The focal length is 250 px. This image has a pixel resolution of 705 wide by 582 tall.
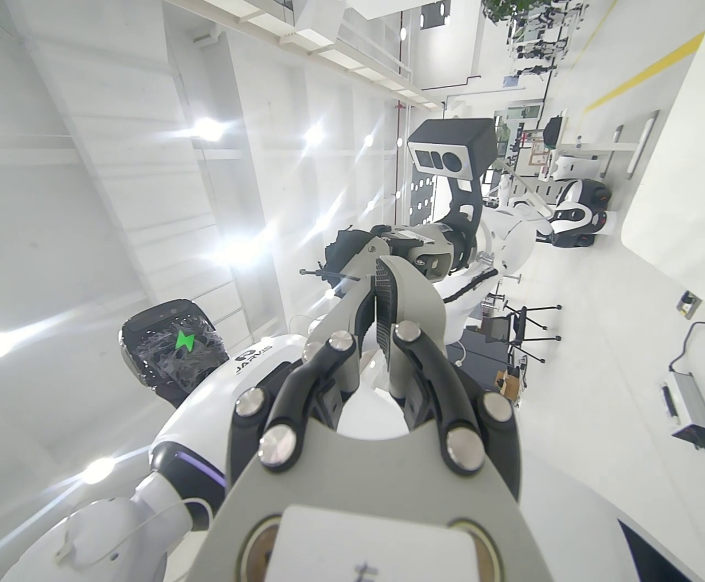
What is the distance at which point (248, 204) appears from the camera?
4.409 metres

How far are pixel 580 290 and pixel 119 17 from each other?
19.662 feet

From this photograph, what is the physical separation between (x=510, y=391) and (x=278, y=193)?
538.0 cm

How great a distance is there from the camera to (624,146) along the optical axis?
199.8 centimetres

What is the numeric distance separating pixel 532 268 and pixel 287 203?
4930 millimetres

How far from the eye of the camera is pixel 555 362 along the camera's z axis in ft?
9.075

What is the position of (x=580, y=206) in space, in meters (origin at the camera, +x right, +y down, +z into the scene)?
(1.816, -0.577, 2.149)

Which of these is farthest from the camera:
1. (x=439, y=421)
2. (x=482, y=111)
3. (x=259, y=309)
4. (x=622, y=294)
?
(x=482, y=111)

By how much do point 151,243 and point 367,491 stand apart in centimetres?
457.3

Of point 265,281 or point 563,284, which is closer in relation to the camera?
point 563,284

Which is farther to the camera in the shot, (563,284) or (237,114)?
(237,114)

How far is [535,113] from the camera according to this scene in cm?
597.2

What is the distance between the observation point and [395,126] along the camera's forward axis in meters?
7.435

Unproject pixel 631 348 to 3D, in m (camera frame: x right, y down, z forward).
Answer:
(1.640, 0.482, 1.561)

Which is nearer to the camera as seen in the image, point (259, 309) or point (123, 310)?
point (123, 310)

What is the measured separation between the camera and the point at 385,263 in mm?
110

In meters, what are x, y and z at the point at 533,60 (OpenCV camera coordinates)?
(3.723, -4.931, 5.715)

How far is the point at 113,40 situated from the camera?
9.185 ft

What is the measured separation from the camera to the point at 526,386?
3615mm

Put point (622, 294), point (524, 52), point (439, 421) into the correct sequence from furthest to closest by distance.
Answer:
point (524, 52) → point (622, 294) → point (439, 421)

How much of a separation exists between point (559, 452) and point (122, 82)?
20.106 ft

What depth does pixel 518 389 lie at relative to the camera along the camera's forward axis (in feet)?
12.470

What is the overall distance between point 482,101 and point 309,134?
16.111 ft
